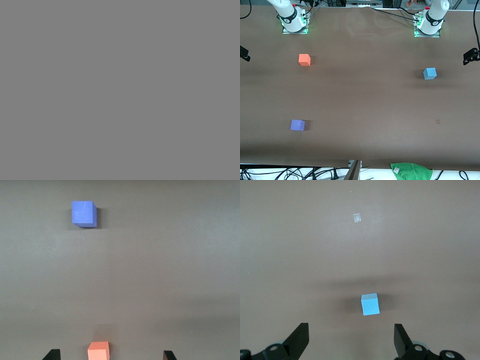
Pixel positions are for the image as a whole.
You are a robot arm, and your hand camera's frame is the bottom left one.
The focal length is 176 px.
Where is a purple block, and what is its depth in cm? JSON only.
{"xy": [83, 214], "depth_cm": 50.4}
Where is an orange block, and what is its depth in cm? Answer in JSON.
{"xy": [99, 354], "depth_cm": 57.1}
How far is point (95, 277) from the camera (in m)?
0.59
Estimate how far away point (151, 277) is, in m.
0.58
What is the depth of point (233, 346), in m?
0.61
